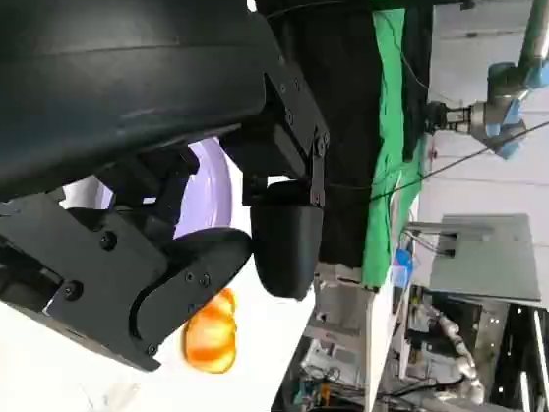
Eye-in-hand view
From the camera's viewpoint, the farther of the point at (349,305) and the point at (52,376) is the point at (349,305).
The camera depth at the point at (436,238) is 1.30 meters.
The distance of the point at (455,232) from the point at (418,256) is about 0.16 meters.
From the camera's viewpoint, the farther of the point at (418,256) and the point at (6,330) is the point at (418,256).
Between the point at (6,330) and the point at (392,298), the distance is 1.07 meters.
The point at (455,232) sits 1.23 meters from the camera.
Seen from the camera, the point at (392,298) lies at a depth of 1.17 meters.
